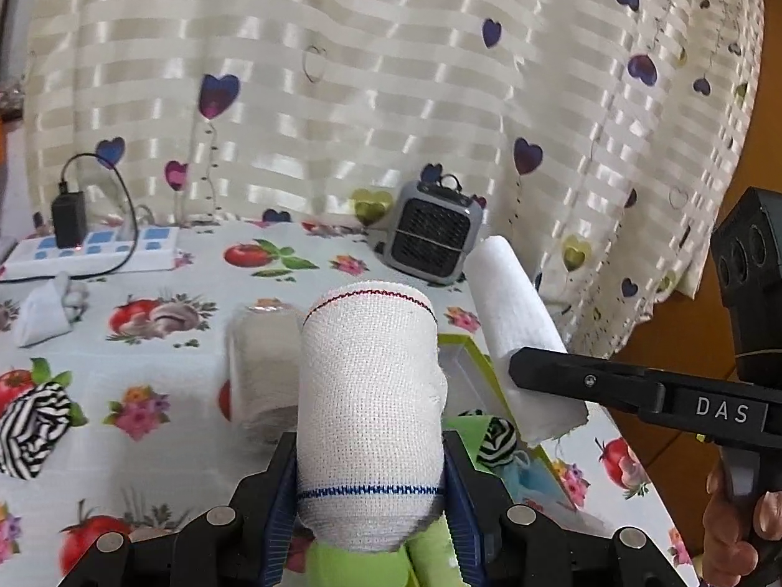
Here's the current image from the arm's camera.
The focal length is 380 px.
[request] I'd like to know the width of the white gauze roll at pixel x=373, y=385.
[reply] 1.6 inches
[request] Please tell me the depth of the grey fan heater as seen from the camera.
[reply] 19.7 inches
